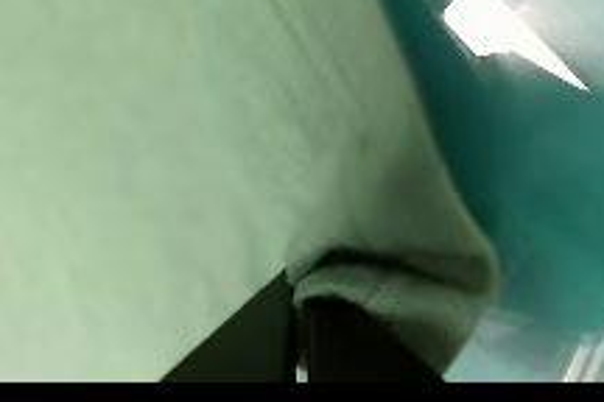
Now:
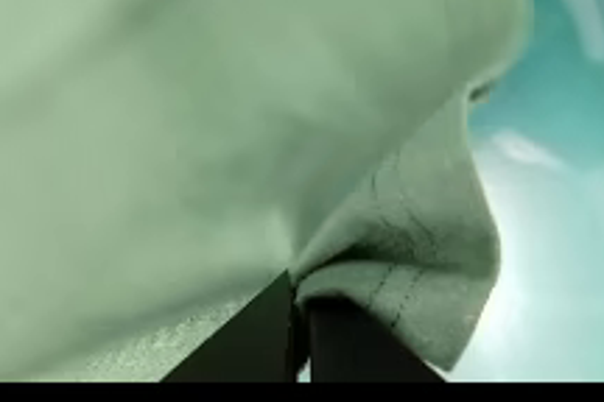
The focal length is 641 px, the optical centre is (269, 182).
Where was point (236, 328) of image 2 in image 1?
on the gripper
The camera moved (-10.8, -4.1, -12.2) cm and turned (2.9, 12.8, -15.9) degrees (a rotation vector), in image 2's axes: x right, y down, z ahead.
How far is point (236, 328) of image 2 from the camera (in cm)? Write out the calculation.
Match in image 1: it moves with the camera, so can't triangulate
Depth ≈ 15.1 cm
